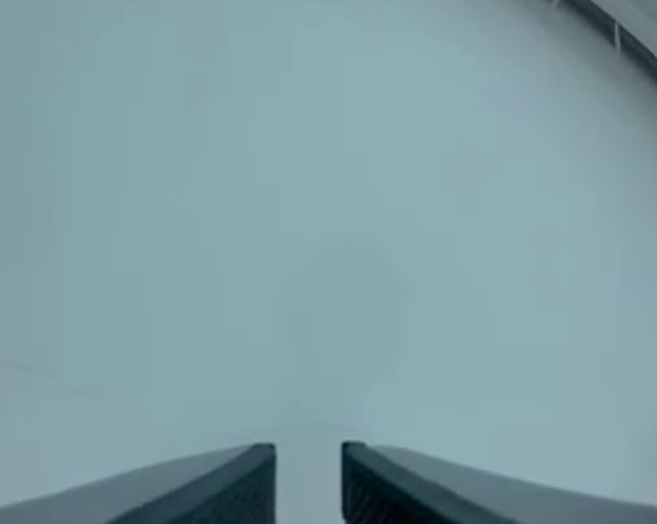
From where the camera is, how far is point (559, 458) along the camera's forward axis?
28.12 inches

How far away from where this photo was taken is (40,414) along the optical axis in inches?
17.75

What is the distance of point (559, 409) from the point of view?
2.442 ft

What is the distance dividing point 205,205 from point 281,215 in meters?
0.135

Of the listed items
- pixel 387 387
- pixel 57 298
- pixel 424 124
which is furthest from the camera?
pixel 424 124

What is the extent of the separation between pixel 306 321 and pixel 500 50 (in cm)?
98.7

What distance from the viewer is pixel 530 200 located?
856 mm

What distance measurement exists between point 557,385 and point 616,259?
0.444 m

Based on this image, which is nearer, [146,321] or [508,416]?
[146,321]

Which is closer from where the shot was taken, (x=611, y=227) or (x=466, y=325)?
(x=466, y=325)

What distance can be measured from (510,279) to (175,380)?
0.698 meters

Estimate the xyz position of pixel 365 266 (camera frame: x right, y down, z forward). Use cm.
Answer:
(6.8, 0.9, 67.8)

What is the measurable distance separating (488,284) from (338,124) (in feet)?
1.501

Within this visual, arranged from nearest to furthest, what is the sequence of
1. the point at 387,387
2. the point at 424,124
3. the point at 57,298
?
the point at 57,298 < the point at 387,387 < the point at 424,124

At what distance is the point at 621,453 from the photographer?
0.782m

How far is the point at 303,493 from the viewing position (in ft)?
1.796

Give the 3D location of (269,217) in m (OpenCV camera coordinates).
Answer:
(-0.103, -0.079, 0.644)

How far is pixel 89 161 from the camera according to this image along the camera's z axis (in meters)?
0.565

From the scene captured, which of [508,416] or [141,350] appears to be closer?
[141,350]

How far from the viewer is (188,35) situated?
2.244 ft

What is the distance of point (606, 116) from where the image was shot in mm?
1081

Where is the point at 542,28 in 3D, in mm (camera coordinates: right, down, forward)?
(766, -825, 1100)

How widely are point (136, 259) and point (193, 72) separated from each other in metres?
0.395
